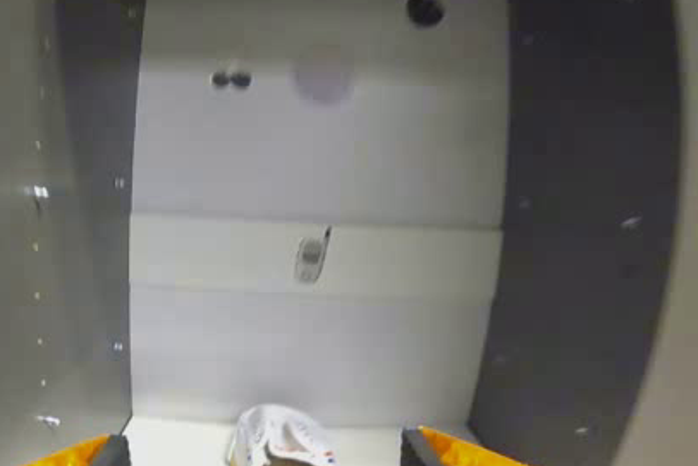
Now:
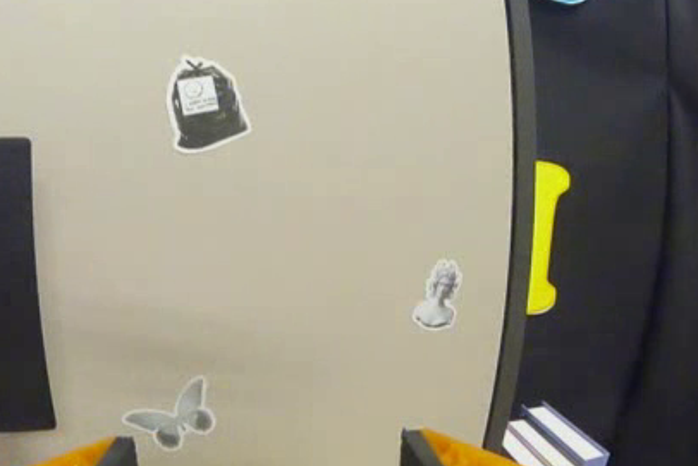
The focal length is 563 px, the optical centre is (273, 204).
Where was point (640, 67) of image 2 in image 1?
out of view
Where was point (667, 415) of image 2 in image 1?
out of view
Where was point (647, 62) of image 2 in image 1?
out of view
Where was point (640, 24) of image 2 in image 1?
out of view
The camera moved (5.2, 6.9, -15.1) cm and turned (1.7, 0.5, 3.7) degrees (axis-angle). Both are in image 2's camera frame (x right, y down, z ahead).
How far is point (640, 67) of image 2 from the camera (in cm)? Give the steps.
Same point in image 1: out of view, so can't triangulate
Estimated depth ≈ 84.6 cm
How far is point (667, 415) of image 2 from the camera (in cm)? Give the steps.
Same point in image 1: out of view, so can't triangulate
Estimated depth ≈ 81.0 cm
